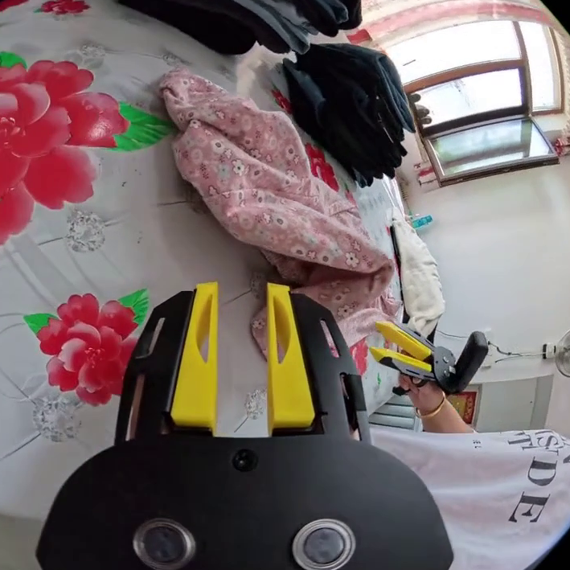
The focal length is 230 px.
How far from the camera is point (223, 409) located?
205mm

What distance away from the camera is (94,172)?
130mm

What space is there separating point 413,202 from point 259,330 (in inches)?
108.75

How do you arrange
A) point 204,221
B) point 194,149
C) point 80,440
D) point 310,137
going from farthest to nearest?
1. point 310,137
2. point 204,221
3. point 194,149
4. point 80,440

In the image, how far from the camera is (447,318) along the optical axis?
6.353 feet

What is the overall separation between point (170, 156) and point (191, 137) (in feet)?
0.121

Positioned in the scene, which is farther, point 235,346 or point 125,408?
point 235,346

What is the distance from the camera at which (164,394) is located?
0.061 meters

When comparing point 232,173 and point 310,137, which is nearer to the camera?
point 232,173

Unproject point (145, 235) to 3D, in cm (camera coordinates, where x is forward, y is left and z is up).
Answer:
(16.7, 11.9, 4.3)

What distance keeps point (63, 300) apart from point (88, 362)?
5.0cm

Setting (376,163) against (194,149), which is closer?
(194,149)

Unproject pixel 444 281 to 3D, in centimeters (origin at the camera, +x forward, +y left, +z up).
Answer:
(199.7, -162.7, 3.1)

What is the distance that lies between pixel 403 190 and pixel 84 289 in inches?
114.61

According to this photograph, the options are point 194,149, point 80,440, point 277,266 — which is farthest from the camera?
point 277,266

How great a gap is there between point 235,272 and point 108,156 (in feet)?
0.582

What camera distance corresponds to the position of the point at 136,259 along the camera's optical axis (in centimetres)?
15.9

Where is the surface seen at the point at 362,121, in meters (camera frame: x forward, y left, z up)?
(0.474, -0.213, 0.407)

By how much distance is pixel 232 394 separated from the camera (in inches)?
8.56

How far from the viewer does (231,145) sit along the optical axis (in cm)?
19.9

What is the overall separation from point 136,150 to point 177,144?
0.041 meters

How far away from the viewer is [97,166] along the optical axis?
13.2 centimetres

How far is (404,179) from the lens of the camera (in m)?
2.328
